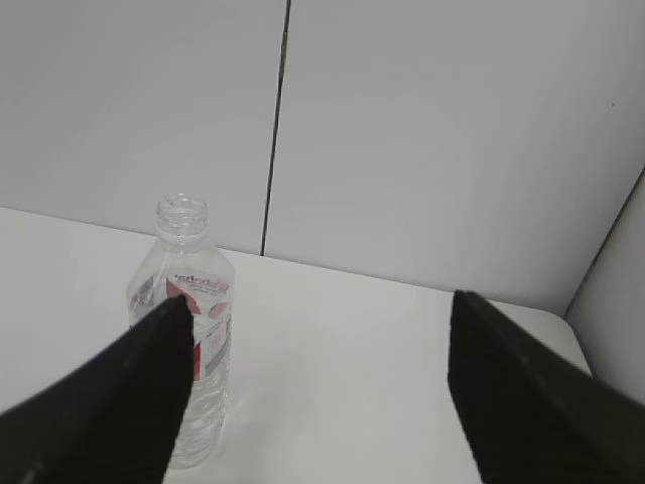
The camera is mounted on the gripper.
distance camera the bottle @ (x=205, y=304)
30.8 cm.

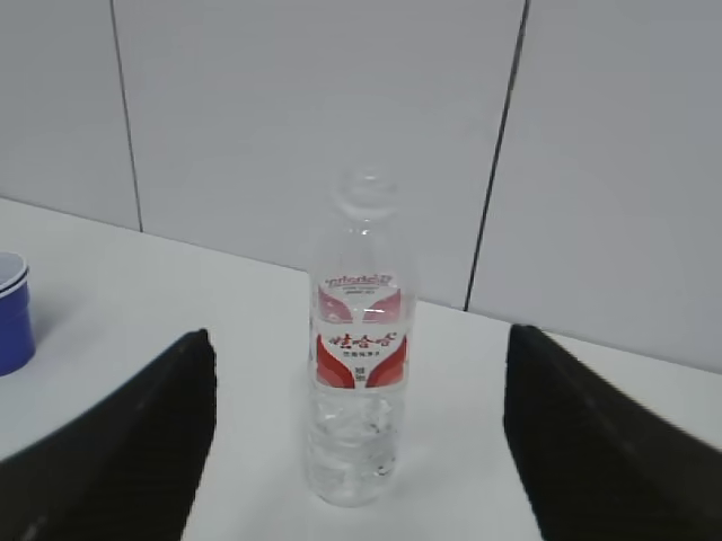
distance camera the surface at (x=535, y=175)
48.2 cm.

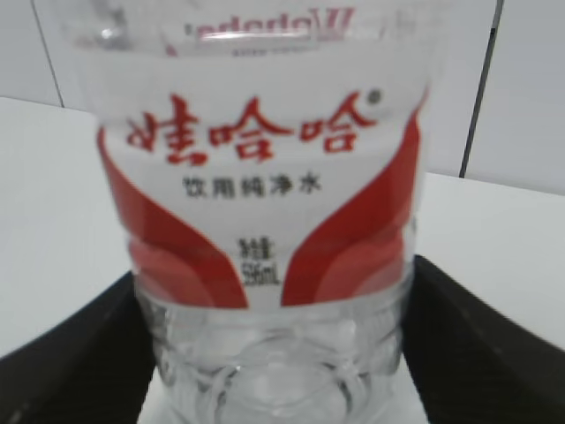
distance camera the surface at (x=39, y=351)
7.7 cm.

